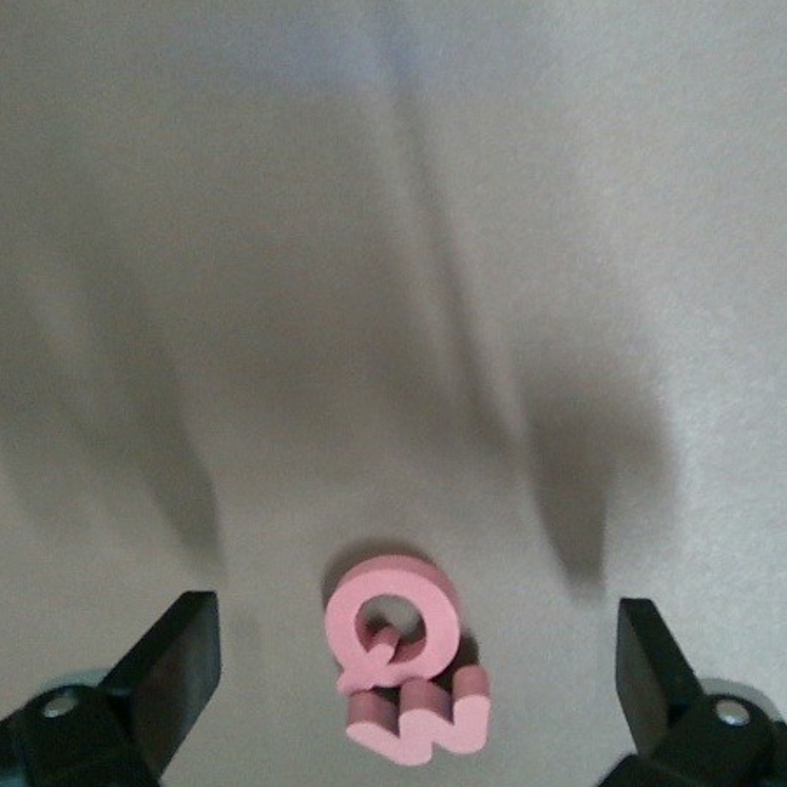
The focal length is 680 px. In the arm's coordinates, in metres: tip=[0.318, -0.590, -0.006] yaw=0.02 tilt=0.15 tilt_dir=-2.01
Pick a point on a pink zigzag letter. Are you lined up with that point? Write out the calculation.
Pink zigzag letter: pixel (405, 733)
Going straight down, the gripper lands at: (420, 631)
Offset right in the picture ≈ -0.003 m
Offset up in the picture ≈ -0.022 m
Picture right, in the arm's axes = (cos(yaw), sin(yaw)) = (cos(0.02), sin(0.02)) = (1.000, 0.020)
Picture up, in the arm's axes = (-sin(yaw), cos(yaw)) = (-0.020, 1.000)
Move = offset right * picture right + offset up * picture up = -0.003 * (1.000, 0.020) + (-0.022) * (-0.020, 1.000) = (-0.003, -0.022) m
Goal = tip + move = (0.318, -0.590) + (-0.003, -0.022) = (0.315, -0.612) m
Length of the move = sqrt((-0.003)^2 + (-0.022)^2) = 0.022 m
Lined up (within 0.02 m)? 0.022 >= 0.02, so no
